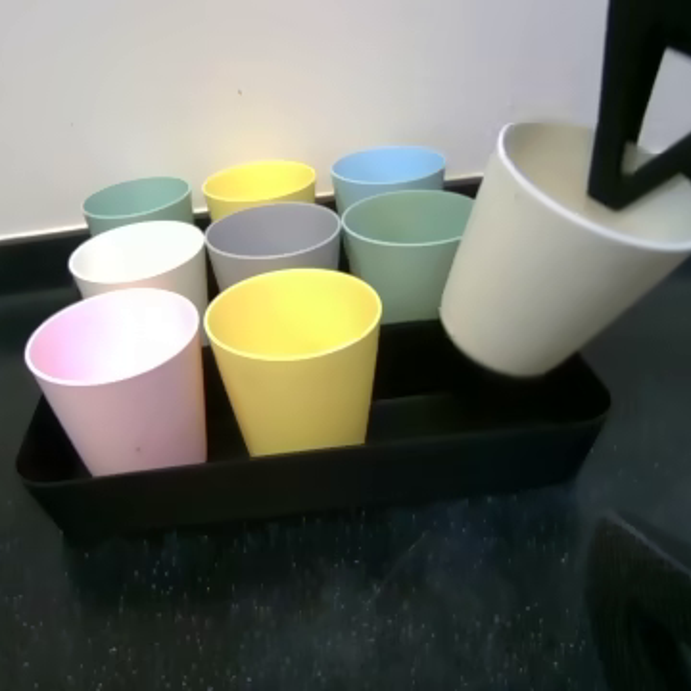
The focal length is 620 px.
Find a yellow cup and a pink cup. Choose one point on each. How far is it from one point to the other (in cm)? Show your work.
Yellow cup: at (292, 319), depth ≈ 29.5 cm
Pink cup: at (112, 352), depth ≈ 29.9 cm
Offset across the image ≈ 8.8 cm
Depth offset = 29.9 - 29.5 = 0.4 cm
Distance = √(offset across the image² + depth offset²) = √(8.8² + 0.4²) = 8.8 cm
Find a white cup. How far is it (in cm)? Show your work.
Position in the image: (561, 260)
Opposite edges: (472, 214), (638, 299)
Span in pixels = √((638 - 472)² + (299 - 214)²) = 186 px
Actual span ≈ 6.2 cm
Distance = focal length × actual span / span in pixels = 620 × 6.2 / 186 = 20.7 cm
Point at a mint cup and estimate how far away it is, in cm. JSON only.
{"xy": [404, 227], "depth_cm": 35.7}
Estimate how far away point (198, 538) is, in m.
0.280
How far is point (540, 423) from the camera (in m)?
0.306
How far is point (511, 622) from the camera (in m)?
0.227
